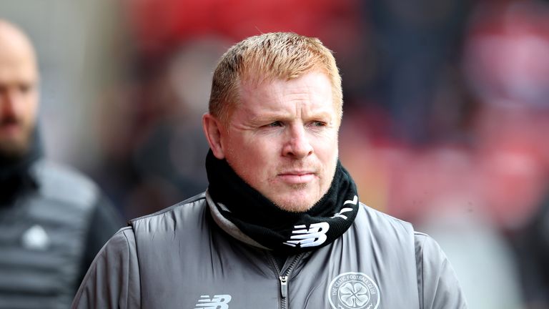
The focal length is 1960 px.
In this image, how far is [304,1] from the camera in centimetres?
1595

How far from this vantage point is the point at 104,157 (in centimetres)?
1559

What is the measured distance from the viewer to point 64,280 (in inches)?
374

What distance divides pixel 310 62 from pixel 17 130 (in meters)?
4.35

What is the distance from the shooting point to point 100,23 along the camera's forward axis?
16.3 m

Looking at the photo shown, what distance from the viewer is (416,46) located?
15891mm

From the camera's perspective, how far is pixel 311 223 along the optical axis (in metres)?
5.88

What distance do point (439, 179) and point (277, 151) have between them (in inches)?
368

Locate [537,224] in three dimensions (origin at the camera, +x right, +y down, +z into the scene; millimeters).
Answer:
(1925, 516, 14344)

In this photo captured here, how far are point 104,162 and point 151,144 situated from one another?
3.35ft

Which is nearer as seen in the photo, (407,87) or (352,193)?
(352,193)

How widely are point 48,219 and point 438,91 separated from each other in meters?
6.52

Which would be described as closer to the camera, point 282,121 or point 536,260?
point 282,121

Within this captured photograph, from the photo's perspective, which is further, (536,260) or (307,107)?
(536,260)

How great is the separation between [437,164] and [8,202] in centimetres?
613

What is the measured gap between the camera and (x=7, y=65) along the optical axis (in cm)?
1014

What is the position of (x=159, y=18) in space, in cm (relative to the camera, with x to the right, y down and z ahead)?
(-93, -110, 1582)

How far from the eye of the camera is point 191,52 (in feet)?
50.5

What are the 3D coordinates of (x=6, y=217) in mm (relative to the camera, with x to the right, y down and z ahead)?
(-1346, 317, 9812)

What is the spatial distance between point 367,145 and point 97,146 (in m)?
2.20

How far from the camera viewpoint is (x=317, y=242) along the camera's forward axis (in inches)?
232
